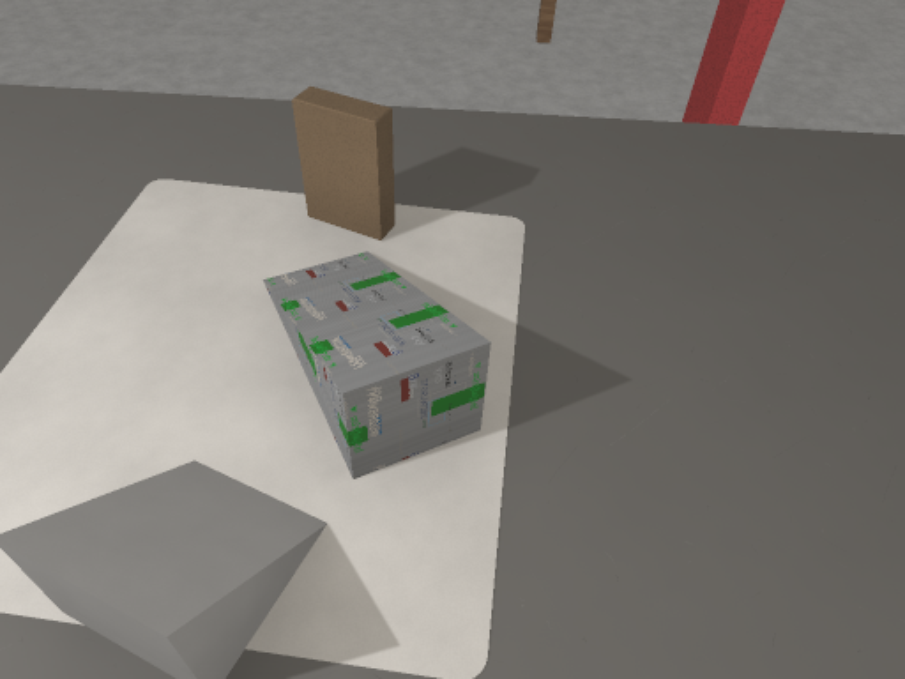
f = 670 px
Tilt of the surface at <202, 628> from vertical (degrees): 0°
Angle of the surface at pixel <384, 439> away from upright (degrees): 0°
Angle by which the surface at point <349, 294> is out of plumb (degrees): 67°
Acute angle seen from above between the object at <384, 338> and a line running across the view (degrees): 64°
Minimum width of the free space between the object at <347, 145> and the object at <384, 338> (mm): 12 mm
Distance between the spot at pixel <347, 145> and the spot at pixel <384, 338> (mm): 143 mm
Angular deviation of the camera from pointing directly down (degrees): 43°
